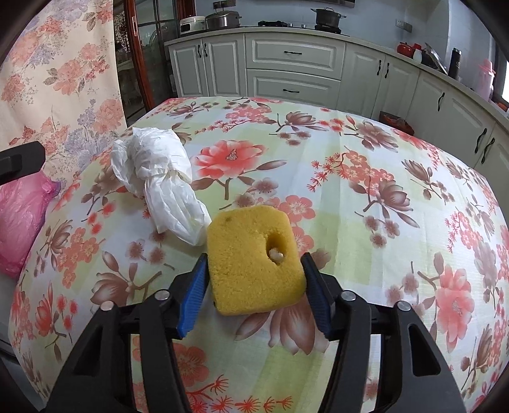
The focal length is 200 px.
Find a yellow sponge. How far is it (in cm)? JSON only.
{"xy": [248, 283], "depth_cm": 9.9}
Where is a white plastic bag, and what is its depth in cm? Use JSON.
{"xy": [151, 162], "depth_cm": 14.4}
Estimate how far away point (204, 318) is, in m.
0.114
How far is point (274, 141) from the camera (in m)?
0.232
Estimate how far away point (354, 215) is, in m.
0.161
